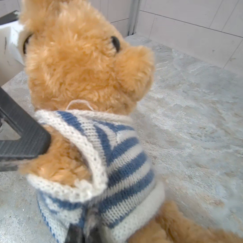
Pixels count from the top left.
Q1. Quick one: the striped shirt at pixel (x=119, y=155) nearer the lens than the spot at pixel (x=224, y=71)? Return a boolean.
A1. true

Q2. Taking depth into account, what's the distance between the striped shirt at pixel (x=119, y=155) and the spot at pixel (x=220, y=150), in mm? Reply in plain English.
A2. The direct distance between the striped shirt at pixel (x=119, y=155) and the spot at pixel (x=220, y=150) works out to 310 mm.

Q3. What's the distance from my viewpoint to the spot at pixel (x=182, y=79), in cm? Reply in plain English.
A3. The camera is separated from the spot at pixel (x=182, y=79) by 50.4 cm.

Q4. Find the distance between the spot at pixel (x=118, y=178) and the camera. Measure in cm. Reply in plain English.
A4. The estimated depth of the spot at pixel (x=118, y=178) from the camera is 8.6 cm.

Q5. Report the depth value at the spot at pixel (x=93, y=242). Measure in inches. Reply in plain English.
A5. In this image, the depth of the spot at pixel (x=93, y=242) is roughly 2.4 in.

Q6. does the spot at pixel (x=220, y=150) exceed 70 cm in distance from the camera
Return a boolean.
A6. false

